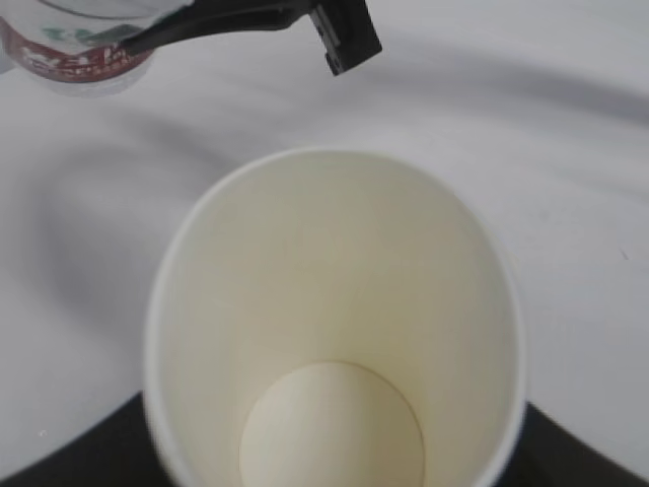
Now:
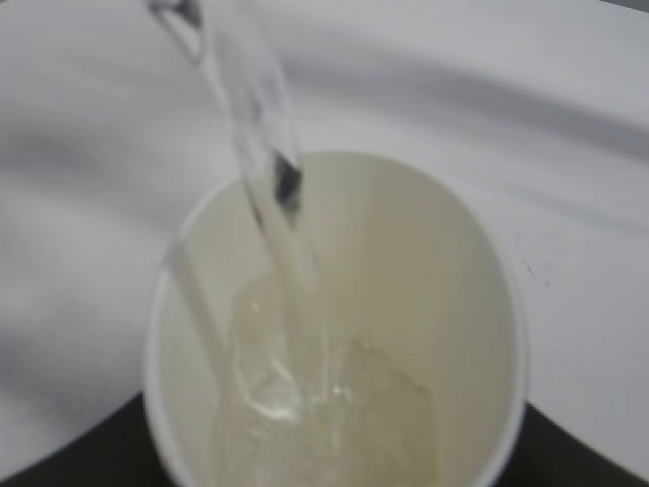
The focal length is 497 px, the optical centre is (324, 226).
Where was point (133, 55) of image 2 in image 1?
[222, 62]
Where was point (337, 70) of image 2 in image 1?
[413, 70]
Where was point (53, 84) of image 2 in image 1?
[152, 89]
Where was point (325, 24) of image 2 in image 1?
[400, 30]
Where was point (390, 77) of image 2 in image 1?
[468, 75]
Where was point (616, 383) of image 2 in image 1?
out of view
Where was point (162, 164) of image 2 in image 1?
[251, 156]
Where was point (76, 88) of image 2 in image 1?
[173, 92]
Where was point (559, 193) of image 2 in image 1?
out of view
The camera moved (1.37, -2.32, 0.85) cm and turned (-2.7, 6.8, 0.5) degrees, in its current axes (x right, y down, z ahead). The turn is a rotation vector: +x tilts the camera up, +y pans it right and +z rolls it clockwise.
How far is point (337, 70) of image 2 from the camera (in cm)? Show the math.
Same point in image 1: (413, 70)
Lens distortion: small
With the camera's turn undone = (413, 70) rotated by (2.7, -6.8, -0.5) degrees = (353, 46)
Shift in y = 46 - 70 = -24 px
Pixels from centre = 46 - 226 = -180 px
Depth = (focal length * move down - pixels from centre * move ahead) / shift = (497 * (-2.32) - (-180) * 0.85) / (-24) = (-1153.04 - (-153)) / (-24) = -1000.04 / (-24) = 41.7 cm
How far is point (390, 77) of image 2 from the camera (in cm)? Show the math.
Same point in image 1: (468, 75)
Lens distortion: small
With the camera's turn undone = (468, 75) rotated by (2.7, -6.8, -0.5) degrees = (406, 52)
Shift in y = 52 - 77 = -25 px
Pixels from centre = 52 - 226 = -174 px
Depth = (focal length * move down - pixels from centre * move ahead) / shift = (497 * (-2.32) - (-174) * 0.85) / (-25) = (-1153.04 - (-147.9)) / (-25) = -1005.14 / (-25) = 40.2 cm
